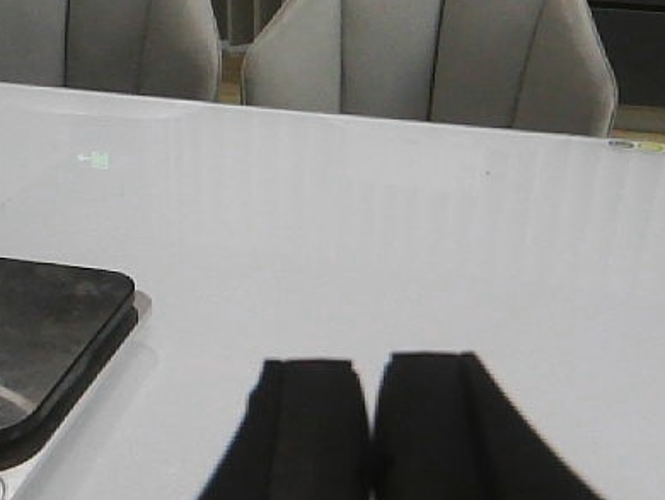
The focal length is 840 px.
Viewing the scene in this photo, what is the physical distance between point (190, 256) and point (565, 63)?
644 mm

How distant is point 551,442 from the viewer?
16.60 inches

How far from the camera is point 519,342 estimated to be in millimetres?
503

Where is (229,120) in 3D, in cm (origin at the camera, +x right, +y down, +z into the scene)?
(-10.6, -13.3, 85.7)

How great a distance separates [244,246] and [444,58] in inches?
25.47

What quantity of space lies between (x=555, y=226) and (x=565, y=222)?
0.013 metres

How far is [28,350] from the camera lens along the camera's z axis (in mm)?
404

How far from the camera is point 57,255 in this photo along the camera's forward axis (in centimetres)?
57.6

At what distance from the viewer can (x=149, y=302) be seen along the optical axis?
0.476m

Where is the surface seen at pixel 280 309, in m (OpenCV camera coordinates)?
(-0.032, 0.037, 0.523)

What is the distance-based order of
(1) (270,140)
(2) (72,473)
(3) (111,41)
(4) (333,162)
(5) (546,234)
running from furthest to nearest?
(3) (111,41)
(1) (270,140)
(4) (333,162)
(5) (546,234)
(2) (72,473)

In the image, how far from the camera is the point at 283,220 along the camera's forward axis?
64.3 cm

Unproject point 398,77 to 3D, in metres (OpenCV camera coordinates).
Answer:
(0.092, -0.241, 1.157)

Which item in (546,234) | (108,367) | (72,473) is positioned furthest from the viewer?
(546,234)

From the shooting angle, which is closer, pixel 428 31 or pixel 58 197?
pixel 58 197

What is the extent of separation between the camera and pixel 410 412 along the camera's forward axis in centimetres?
9.8

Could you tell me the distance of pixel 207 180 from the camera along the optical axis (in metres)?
0.711

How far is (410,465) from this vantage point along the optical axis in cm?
8.9

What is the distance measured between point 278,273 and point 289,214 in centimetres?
10.0

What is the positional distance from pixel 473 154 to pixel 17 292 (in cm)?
47.3

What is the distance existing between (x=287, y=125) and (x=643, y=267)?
1.300 ft

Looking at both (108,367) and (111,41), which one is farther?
(111,41)

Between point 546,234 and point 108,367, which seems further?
point 546,234
